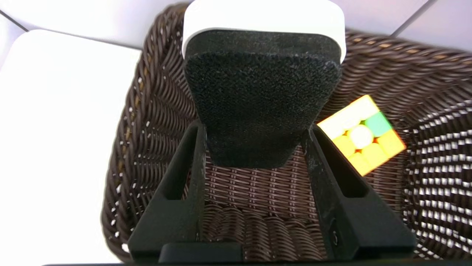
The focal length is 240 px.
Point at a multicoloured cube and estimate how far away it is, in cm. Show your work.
Position in the image: (358, 128)
Edge pixels: (343, 108), (382, 163)
Apparent span = sqrt((382 - 343)^2 + (163 - 108)^2) = 67 px
True span: about 5.7 cm
Depth = focal length * true span / apparent span = 240 * 5.7 / 67 = 20.4 cm
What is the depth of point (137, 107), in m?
0.171
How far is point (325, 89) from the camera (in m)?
0.094
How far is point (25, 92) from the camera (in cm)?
28.6
